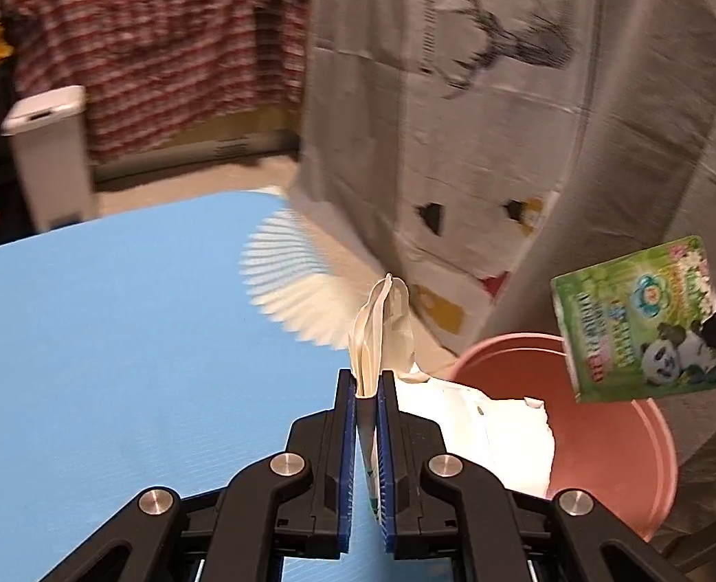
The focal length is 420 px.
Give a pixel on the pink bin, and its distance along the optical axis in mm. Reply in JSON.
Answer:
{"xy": [653, 462], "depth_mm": 315}

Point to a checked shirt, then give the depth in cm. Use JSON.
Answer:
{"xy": [161, 36], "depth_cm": 85.7}

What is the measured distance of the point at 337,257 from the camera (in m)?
0.942

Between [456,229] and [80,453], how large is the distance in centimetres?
57.7

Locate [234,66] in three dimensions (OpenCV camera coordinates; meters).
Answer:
(-0.340, -0.605, 1.001)

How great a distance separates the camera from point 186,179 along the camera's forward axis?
1.160m

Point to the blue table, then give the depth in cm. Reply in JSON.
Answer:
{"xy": [93, 379], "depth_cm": 27.0}

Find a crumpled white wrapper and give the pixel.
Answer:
[477,434]

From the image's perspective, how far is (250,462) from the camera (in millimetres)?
246

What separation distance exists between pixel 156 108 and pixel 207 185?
0.274 meters

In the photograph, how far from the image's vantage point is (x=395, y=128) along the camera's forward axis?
2.275 feet

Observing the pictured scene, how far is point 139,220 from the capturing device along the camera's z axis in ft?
1.404

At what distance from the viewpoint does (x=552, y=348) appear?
41.1 cm

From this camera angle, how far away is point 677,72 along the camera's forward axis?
0.910 feet

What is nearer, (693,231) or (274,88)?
(693,231)

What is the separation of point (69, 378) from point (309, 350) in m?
0.193

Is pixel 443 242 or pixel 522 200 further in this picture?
pixel 443 242

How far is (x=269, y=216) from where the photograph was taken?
0.466m

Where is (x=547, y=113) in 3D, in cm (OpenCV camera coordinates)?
(23.0, -21.3, 44.3)

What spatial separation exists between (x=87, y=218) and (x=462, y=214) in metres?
0.881

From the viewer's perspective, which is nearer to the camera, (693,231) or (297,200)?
(693,231)
